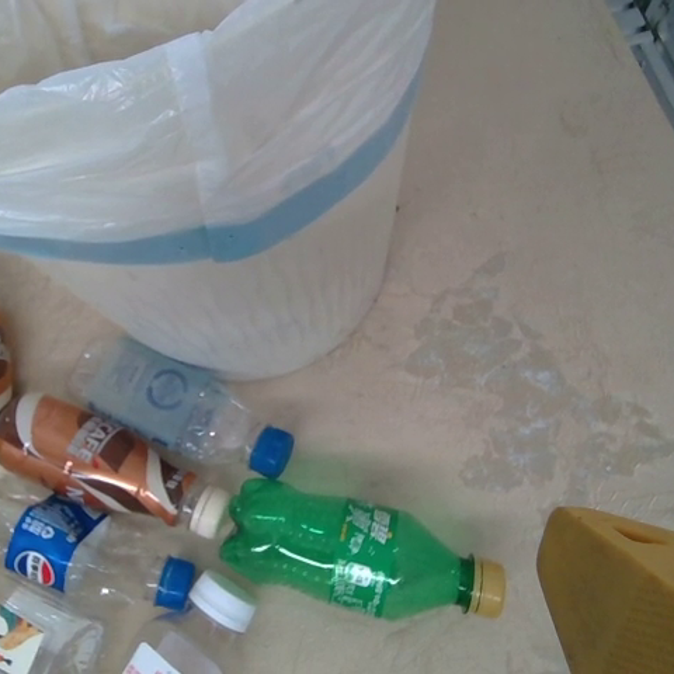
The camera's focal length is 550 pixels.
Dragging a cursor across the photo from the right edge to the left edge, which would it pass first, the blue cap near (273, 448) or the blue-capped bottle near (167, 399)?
The blue cap
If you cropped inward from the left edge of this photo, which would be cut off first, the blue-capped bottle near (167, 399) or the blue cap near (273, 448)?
The blue-capped bottle
